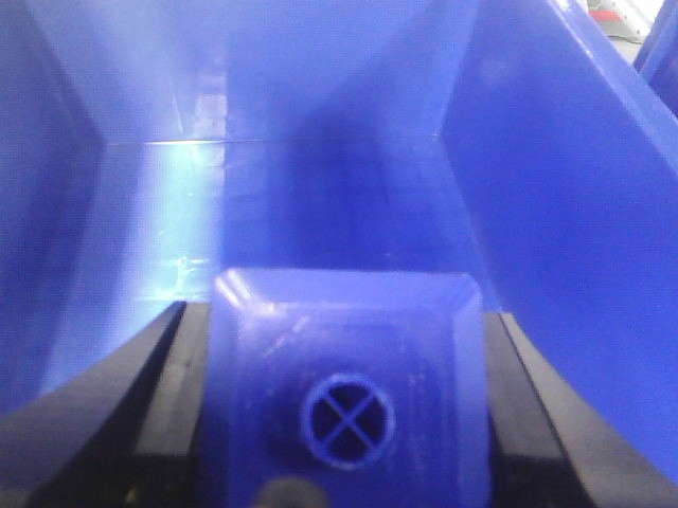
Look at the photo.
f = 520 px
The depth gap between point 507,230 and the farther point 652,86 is 6.1 centimeters.
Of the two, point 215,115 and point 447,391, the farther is point 215,115.
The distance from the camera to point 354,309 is 7.8 centimeters.
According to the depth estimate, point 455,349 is 7.8 centimeters from the camera.
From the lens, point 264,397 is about 7.6 centimeters away.
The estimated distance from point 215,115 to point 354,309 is 36.8 centimeters.
